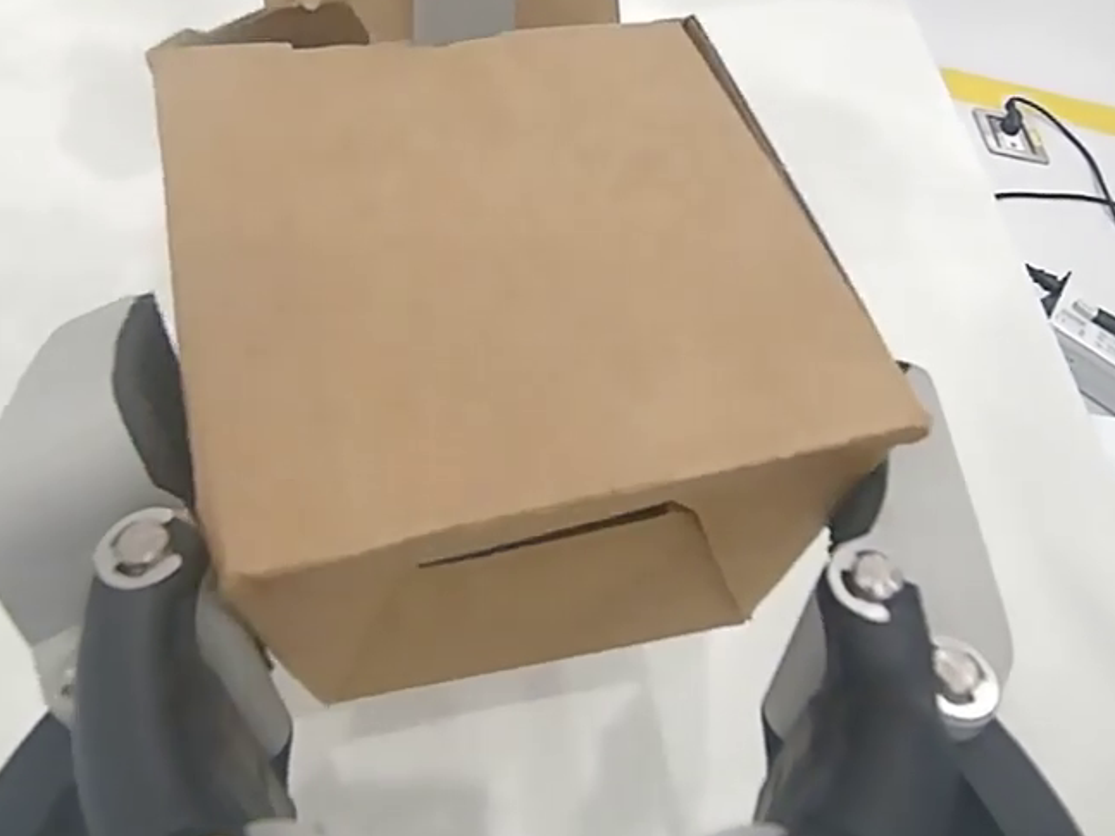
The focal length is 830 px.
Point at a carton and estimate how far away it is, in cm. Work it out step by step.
Position in the image: (488, 333)
Endpoints: (185, 388), (862, 302)
Size in the image = √((862 − 185)² + (388 − 302)²) = 682 px
Actual size ≈ 8.2 cm
Depth = focal length × actual size ÷ size in the image = 830 × 8.2 ÷ 682 = 10.0 cm
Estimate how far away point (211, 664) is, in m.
0.080
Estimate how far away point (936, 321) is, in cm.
29.8
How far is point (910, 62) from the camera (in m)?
0.407
